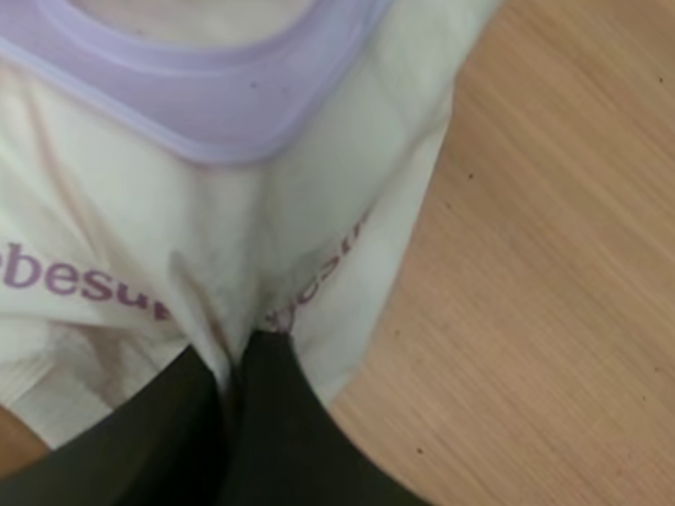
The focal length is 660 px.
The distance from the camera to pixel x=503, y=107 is 24 cm.
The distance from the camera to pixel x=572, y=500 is 19 cm.
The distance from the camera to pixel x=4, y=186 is 10 cm.
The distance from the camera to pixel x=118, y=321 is 11 cm.
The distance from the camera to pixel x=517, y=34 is 27 cm.
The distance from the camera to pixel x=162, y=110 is 9 cm.
